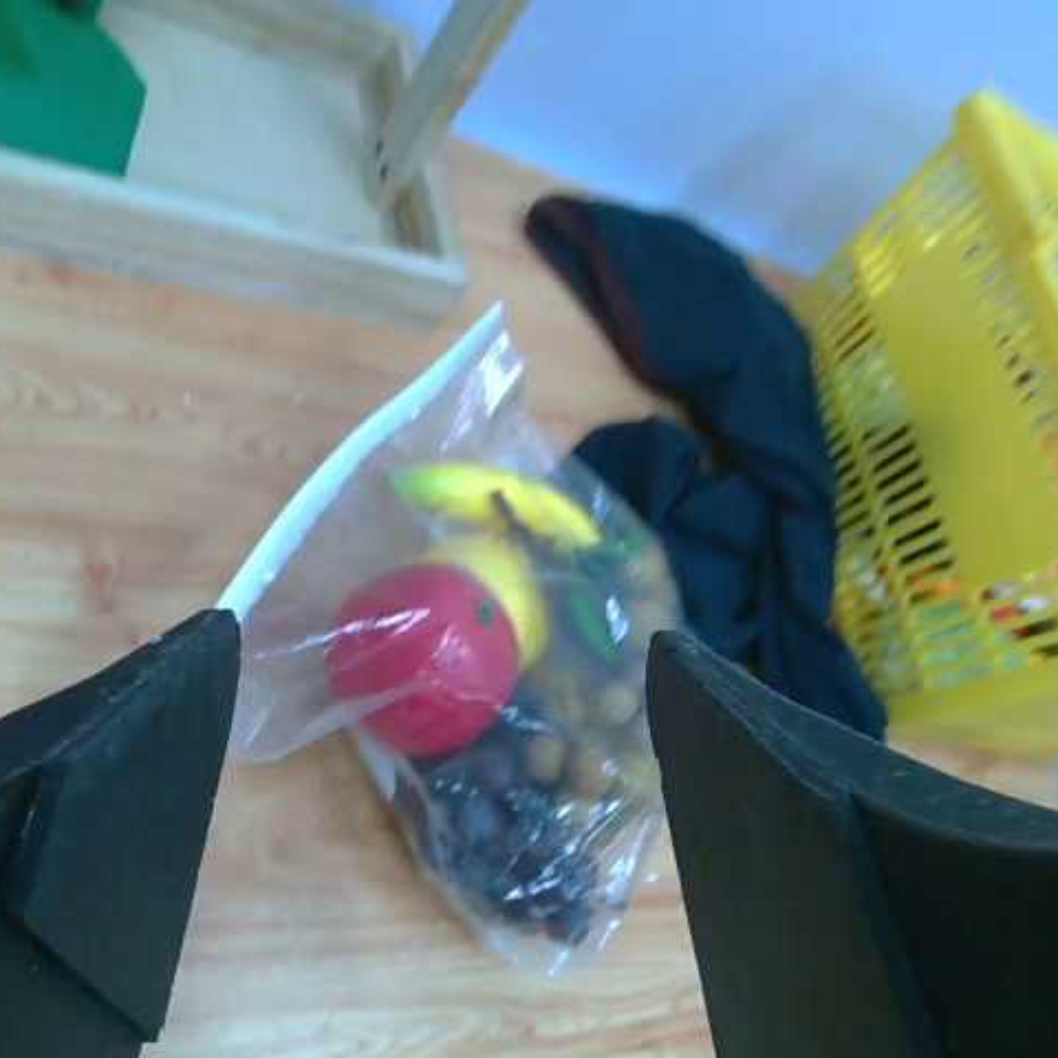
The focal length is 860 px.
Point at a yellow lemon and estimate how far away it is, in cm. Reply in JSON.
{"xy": [501, 567], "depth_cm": 38.3}
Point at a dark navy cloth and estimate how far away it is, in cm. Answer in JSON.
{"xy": [746, 523], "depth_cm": 59.1}
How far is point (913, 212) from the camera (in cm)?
64.3
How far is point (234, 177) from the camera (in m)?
0.543
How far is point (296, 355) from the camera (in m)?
0.513
